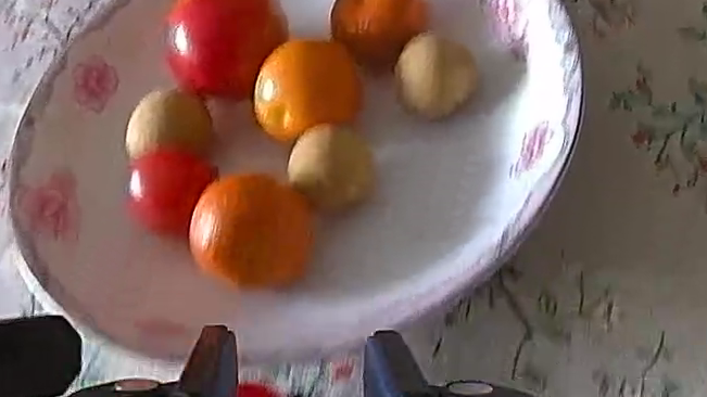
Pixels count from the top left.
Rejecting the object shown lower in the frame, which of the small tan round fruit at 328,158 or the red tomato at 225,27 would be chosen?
The red tomato.

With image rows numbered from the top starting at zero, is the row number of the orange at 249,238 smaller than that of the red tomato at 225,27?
No.

